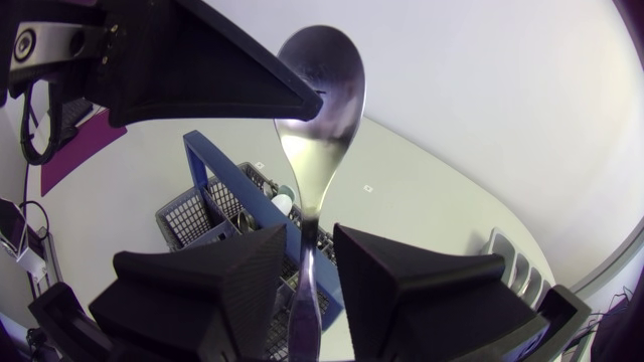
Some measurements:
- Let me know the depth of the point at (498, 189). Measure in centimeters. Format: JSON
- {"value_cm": 53}
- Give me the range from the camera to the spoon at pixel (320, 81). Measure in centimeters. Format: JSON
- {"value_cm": 9}
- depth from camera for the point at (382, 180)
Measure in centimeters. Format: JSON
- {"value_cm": 50}
